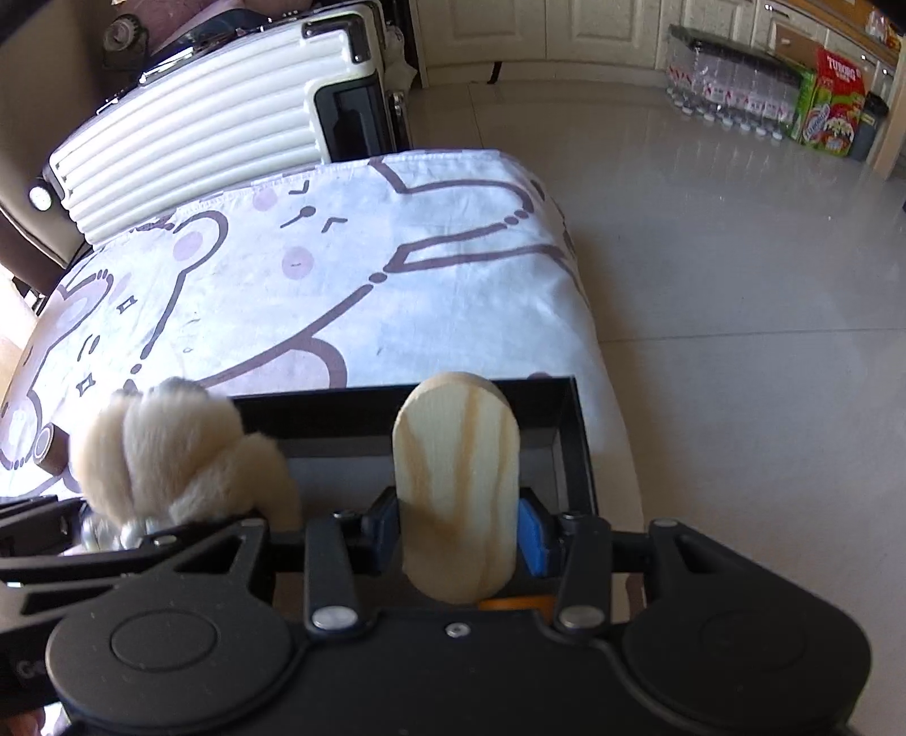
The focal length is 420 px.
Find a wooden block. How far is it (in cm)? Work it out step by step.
Pixel: (454, 430)
Endpoints: (396, 488), (517, 488)
Apparent size = 517 - 396 = 121 px
Physical size ≈ 3.7 cm
Depth = focal length · physical size / apparent size = 420 · 3.7 / 121 = 12.8 cm
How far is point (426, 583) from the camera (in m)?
0.131
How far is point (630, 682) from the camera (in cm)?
4.4
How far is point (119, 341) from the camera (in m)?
0.293
